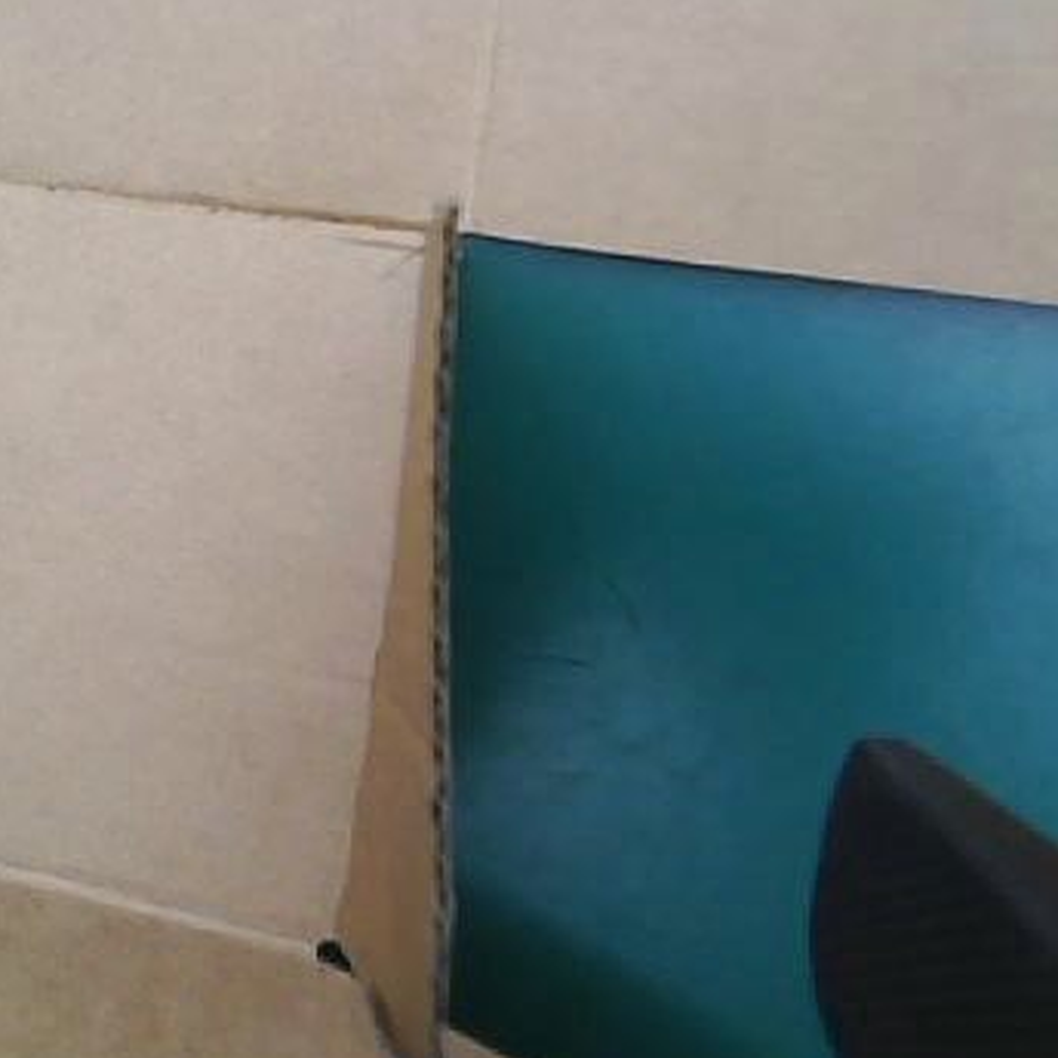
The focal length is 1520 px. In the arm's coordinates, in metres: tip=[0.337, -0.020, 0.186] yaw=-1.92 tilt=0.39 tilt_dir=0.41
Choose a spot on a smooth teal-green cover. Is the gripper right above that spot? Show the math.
Smooth teal-green cover: at (779, 518)
Spot straight below the gripper: (522, 601)
Offset right in the picture ~ 0.035 m
Offset up in the picture ~ 0.015 m
Picture right, in the arm's axes = (cos(yaw), sin(yaw)) = (cos(-1.92), sin(-1.92)) = (-0.342, -0.940)
Picture up, in the arm's axes = (-sin(yaw), cos(yaw)) = (0.940, -0.342)
Move = offset right * picture right + offset up * picture up = 0.035 * (-0.342, -0.940) + 0.015 * (0.940, -0.342) = (0.002, -0.038) m
Goal = tip + move = (0.337, -0.020) + (0.002, -0.038) = (0.339, -0.058) m
Length of the move = sqrt(0.002**2 + (-0.038)**2) = 0.038 m
Lined up (within 0.02 m)? 0.038 >= 0.02, so no
